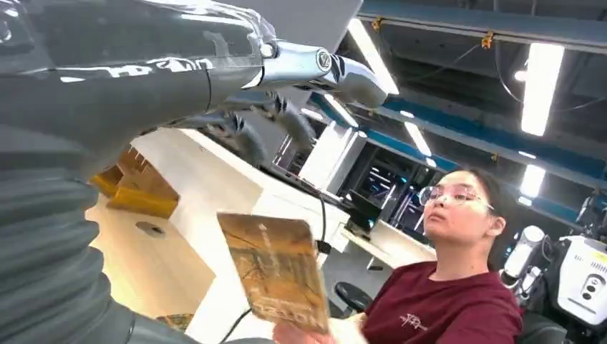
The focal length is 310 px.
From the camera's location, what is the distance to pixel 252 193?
1.957 ft

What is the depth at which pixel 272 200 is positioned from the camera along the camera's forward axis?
342 mm

